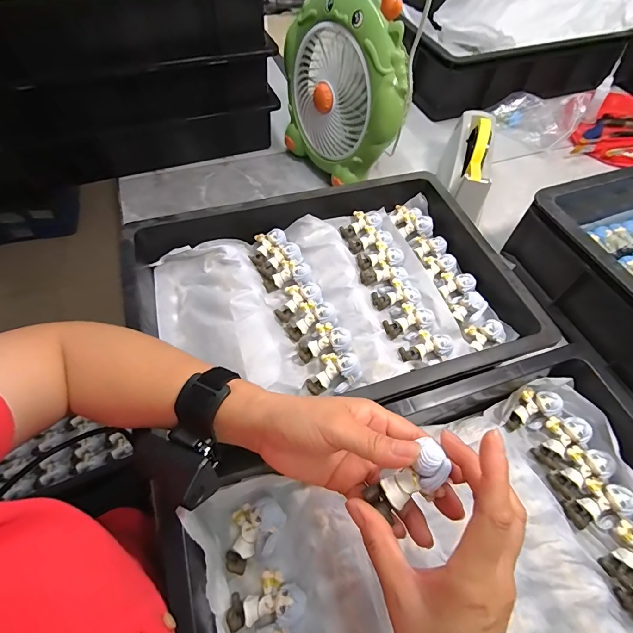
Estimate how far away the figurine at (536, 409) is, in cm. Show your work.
Endpoints: (505, 422), (563, 401)
True size ≈ 7.0 cm
Size in pixels = √((563 − 505)² + (422 − 401)²) = 62 px
Focal length ≈ 360 px
Depth = focal length × true size ÷ size in pixels = 360 × 7.0 ÷ 62 = 40.6 cm
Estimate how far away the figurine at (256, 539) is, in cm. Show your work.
Endpoints: (271, 497), (229, 572)
True size ≈ 7.8 cm
Size in pixels = √((271 − 229)² + (572 − 497)²) = 86 px
Depth = focal length × true size ÷ size in pixels = 360 × 7.8 ÷ 86 = 32.7 cm
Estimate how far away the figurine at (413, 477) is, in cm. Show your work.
Endpoints: (377, 510), (443, 448)
True size ≈ 6.1 cm
Size in pixels = √((443 − 377)² + (510 − 448)²) = 91 px
Depth = focal length × true size ÷ size in pixels = 360 × 6.1 ÷ 91 = 24.1 cm
